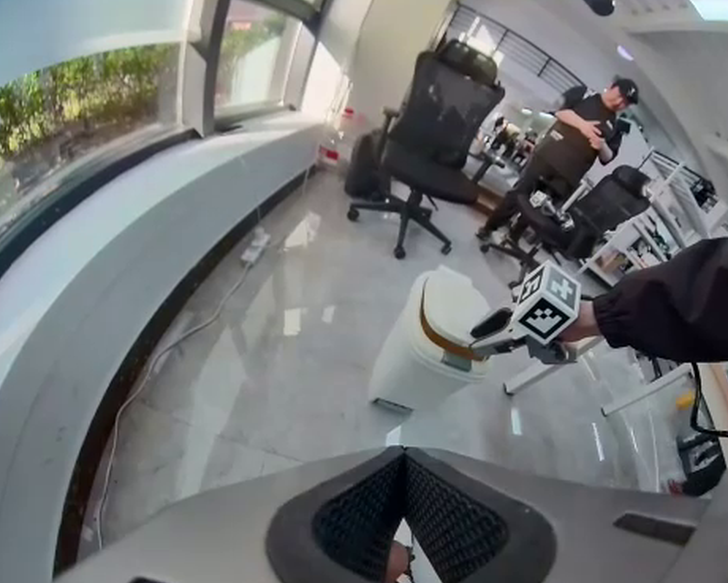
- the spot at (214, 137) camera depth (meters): 0.9
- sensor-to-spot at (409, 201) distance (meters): 1.3
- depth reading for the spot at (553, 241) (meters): 1.2
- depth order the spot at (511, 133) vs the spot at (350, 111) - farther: spot at (511, 133)
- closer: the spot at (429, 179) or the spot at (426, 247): spot at (429, 179)
